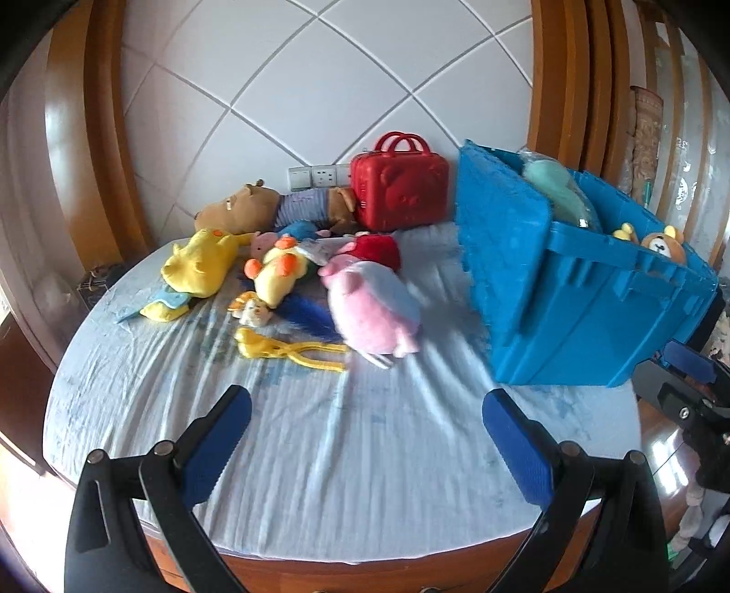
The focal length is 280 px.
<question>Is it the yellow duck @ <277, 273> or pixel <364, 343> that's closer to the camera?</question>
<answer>Pixel <364, 343></answer>
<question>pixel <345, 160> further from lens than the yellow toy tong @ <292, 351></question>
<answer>Yes</answer>
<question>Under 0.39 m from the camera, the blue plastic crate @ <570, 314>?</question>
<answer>Yes</answer>
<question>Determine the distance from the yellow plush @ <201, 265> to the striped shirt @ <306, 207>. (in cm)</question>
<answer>33.8 cm</answer>
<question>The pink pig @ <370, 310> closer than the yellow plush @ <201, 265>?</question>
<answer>Yes</answer>
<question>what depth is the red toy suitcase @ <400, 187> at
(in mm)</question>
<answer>719 mm</answer>
